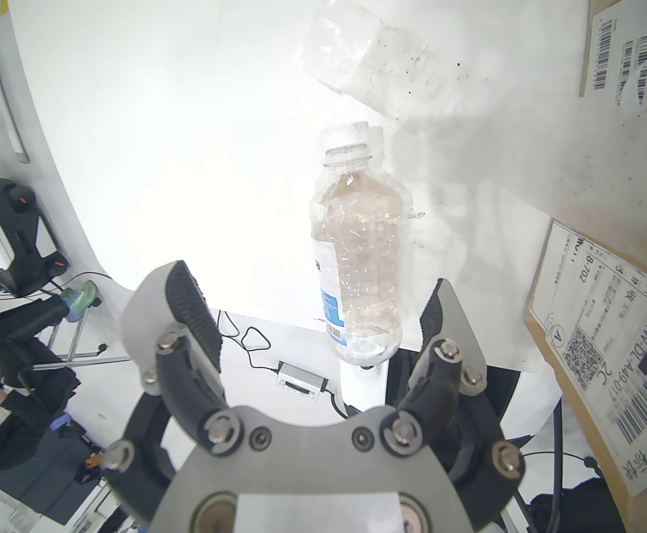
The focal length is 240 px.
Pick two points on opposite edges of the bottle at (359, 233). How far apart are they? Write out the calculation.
True size: about 19.0 cm
Endpoints: (347, 124), (374, 364)
Apparent size = sqrt((374 - 347)^2 + (364 - 124)^2) = 242 px
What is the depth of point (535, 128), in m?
0.144
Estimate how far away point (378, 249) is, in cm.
16.8
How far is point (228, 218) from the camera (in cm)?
24.6
